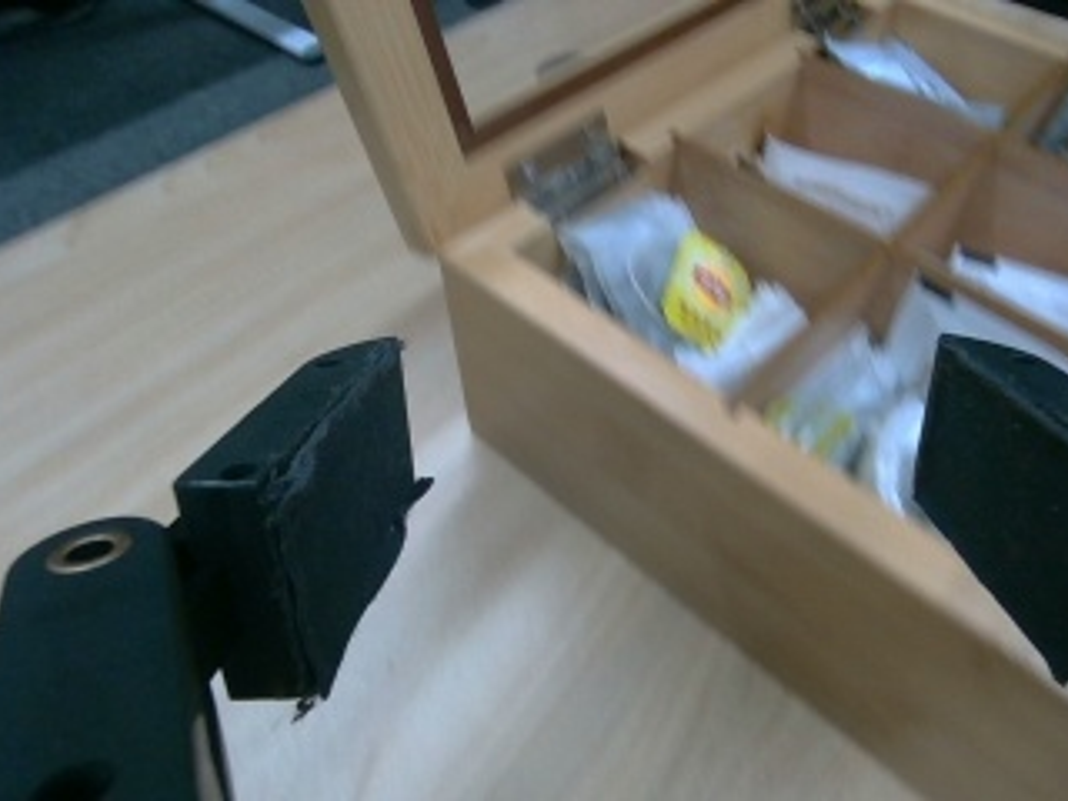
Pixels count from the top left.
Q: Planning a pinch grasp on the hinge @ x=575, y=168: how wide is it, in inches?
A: 0.7 inches.
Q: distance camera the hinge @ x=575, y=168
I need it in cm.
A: 19.8 centimetres.
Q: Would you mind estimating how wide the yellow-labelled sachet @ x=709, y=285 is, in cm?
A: 2.3 centimetres.
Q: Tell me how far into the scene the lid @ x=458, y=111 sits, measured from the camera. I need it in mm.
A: 172 millimetres.
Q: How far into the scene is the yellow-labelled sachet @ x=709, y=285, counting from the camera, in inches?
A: 8.0 inches.
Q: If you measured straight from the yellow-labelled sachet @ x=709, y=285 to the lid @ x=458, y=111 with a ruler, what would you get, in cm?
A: 7.9 centimetres.
